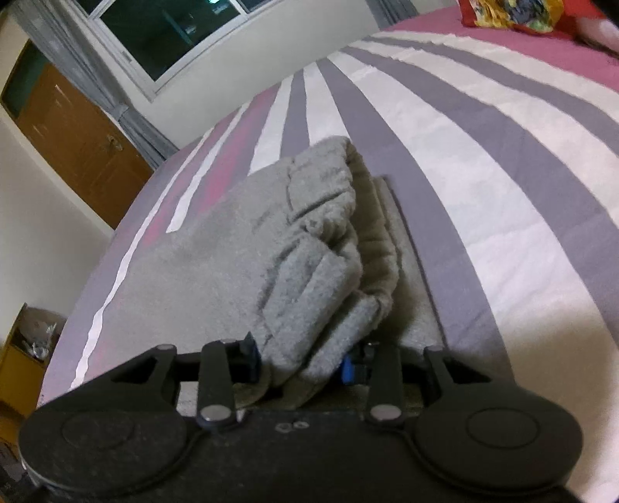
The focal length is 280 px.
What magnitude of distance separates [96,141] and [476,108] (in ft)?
7.958

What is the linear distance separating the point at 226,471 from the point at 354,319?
0.076 metres

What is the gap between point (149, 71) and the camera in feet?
4.690

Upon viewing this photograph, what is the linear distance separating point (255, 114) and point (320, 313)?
72.9cm

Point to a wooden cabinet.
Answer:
[23,360]

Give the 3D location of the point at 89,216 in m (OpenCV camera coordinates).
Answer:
(-1.908, -0.482, 2.053)

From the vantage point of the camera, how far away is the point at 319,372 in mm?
106

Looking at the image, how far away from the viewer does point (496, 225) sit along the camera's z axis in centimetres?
13.3

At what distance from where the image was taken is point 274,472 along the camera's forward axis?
0.041m

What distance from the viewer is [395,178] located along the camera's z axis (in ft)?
0.679

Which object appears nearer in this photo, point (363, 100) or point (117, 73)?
point (363, 100)

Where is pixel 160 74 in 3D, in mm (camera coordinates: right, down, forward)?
(-963, -1361, 1462)

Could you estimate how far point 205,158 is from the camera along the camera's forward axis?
64.4 cm

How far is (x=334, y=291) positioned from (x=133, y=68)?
223.3 centimetres

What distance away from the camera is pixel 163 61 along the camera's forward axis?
1403 millimetres

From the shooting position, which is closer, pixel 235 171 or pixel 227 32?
pixel 235 171

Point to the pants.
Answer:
(317, 252)

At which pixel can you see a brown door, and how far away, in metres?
(77, 143), 1.618 metres

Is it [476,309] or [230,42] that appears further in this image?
[230,42]

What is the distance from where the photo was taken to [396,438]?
0.048m
